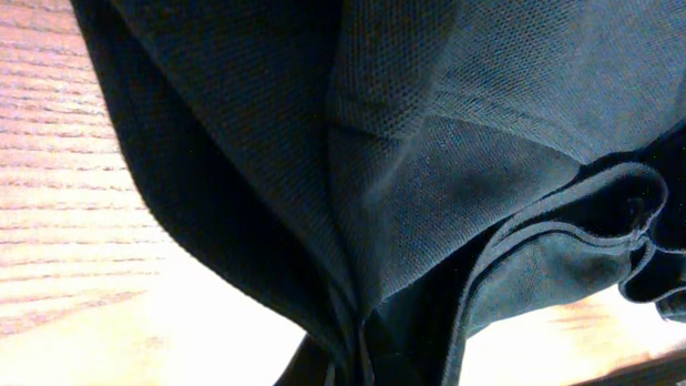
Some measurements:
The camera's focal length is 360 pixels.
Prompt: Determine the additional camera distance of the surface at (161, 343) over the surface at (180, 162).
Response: Estimated 70 mm.

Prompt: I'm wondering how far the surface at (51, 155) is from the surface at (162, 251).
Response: The distance is about 45 mm.

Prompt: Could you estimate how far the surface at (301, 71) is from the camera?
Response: Roughly 90 mm from the viewpoint.

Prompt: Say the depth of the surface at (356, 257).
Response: Roughly 94 mm from the viewpoint.

